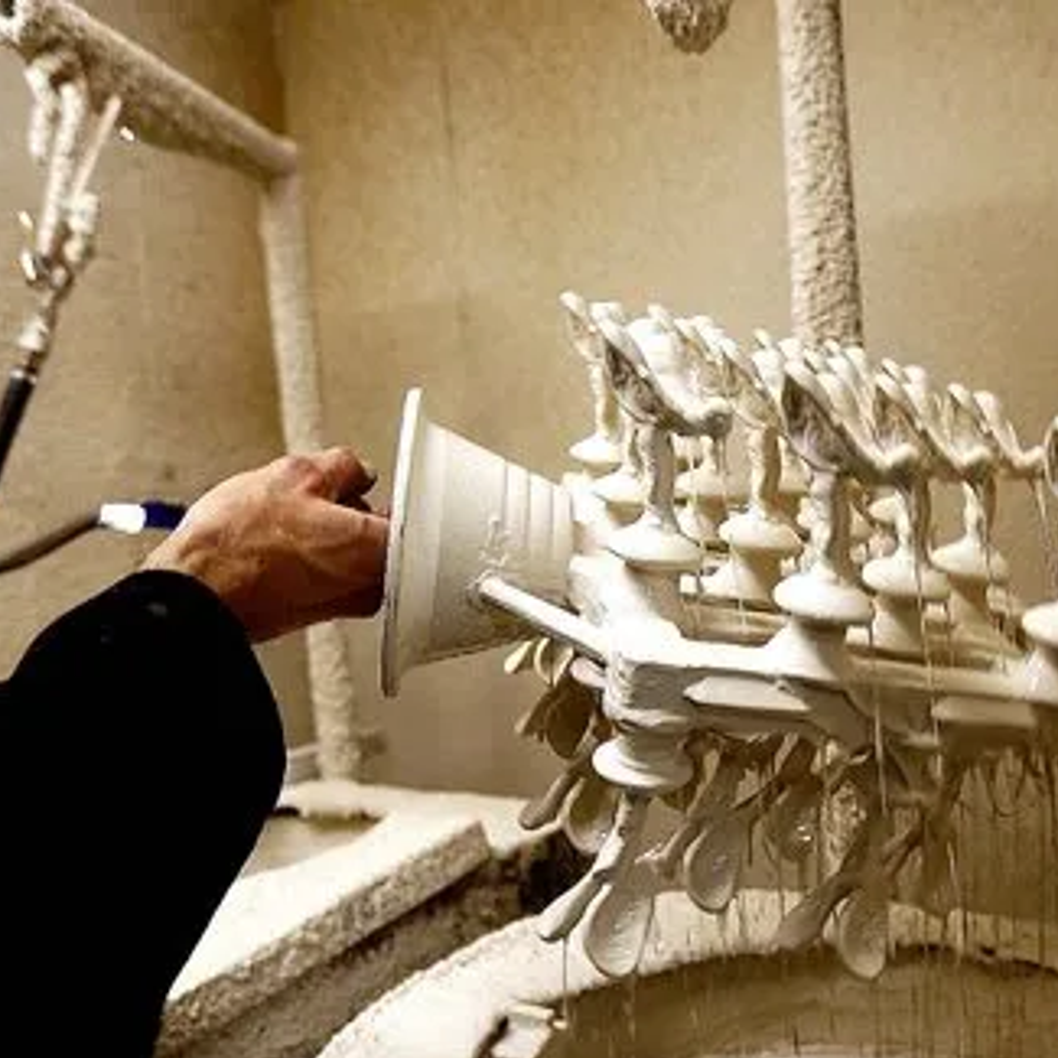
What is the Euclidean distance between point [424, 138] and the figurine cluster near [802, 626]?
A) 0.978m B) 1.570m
A
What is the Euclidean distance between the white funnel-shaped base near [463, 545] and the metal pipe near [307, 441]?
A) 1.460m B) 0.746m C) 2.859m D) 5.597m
B
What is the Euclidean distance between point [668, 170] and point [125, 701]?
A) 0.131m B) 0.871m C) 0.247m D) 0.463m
B
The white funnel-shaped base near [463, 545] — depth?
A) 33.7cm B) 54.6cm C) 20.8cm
B
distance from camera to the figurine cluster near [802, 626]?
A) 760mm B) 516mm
B
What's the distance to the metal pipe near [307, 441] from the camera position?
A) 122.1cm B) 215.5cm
A
